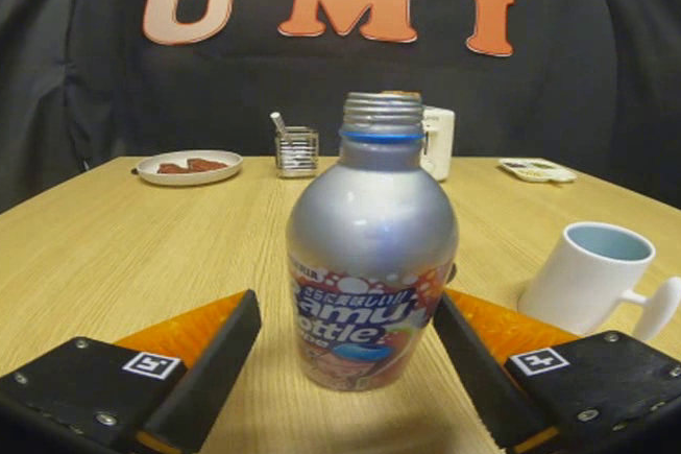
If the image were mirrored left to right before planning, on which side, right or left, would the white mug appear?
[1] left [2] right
[1]
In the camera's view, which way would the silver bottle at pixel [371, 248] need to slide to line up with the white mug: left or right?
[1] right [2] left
[1]
